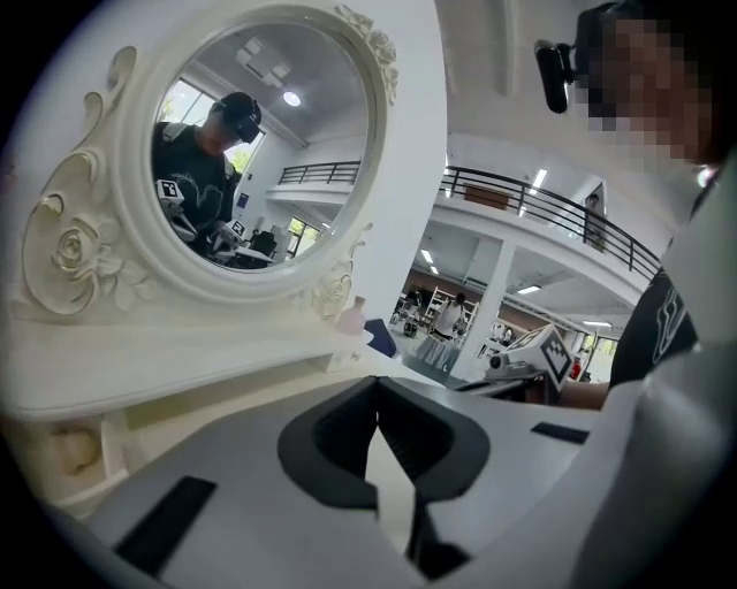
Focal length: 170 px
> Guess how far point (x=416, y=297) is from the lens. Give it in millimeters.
~5095 millimeters.
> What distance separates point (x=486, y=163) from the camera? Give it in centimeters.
~292.2 centimeters.
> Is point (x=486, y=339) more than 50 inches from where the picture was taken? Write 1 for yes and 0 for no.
1
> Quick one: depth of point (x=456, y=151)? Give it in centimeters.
~317.0 centimeters.
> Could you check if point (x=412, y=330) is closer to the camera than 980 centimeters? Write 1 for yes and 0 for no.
1
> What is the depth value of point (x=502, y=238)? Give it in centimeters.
~240.2 centimeters.
